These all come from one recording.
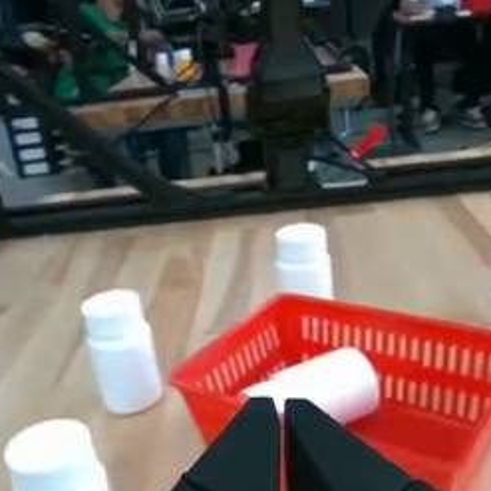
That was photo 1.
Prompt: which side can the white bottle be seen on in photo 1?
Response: left

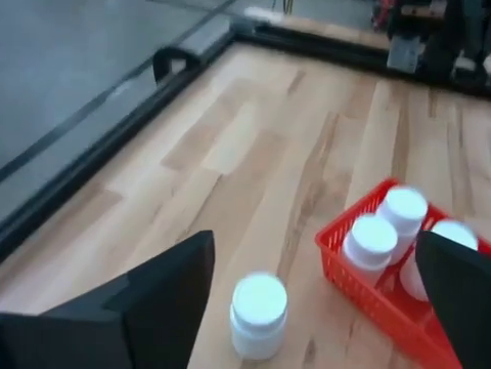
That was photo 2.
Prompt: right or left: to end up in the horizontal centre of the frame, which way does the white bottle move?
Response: left

